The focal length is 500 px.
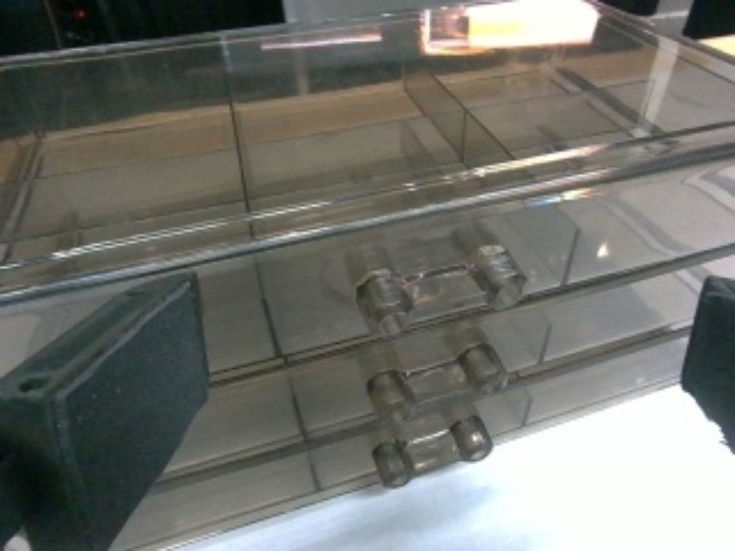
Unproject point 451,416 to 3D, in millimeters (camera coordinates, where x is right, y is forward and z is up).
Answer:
(25, 150, -43)

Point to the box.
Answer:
[258,173]

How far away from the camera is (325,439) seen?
5.49 inches

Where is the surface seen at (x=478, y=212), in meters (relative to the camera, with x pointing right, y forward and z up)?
(0.023, 0.103, 0.013)

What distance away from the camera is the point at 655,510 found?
0.492 feet

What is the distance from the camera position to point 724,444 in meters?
0.163

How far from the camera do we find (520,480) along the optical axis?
16.0 cm

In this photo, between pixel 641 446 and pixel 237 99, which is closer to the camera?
pixel 641 446

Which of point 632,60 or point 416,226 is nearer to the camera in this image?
point 416,226

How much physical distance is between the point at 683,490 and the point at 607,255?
9.0cm

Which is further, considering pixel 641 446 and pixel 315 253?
pixel 641 446

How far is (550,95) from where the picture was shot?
0.218 metres

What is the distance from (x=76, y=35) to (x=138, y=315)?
59.67 inches

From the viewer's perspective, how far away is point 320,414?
132 mm

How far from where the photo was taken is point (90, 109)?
0.186 meters

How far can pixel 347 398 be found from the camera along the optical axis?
130mm

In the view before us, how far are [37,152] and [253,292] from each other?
13.0 cm

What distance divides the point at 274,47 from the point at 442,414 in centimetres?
15.1
